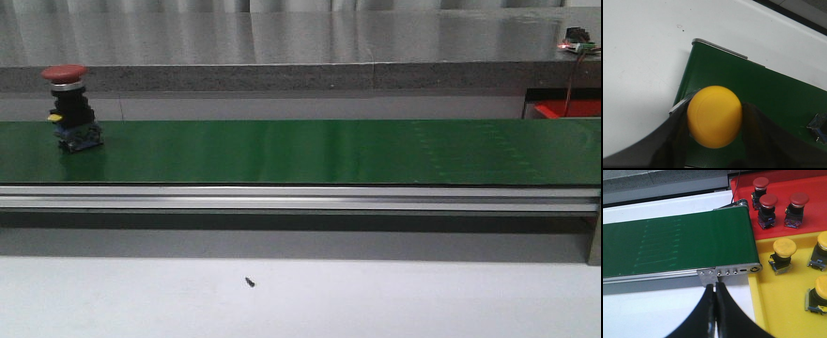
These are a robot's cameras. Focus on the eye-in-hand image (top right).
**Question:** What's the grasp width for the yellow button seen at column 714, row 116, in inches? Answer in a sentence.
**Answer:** For the yellow button seen at column 714, row 116, the width is 1.5 in.

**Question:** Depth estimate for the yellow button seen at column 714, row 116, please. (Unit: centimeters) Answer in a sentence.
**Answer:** The estimated depth of the yellow button seen at column 714, row 116 from the camera is 11.1 cm.

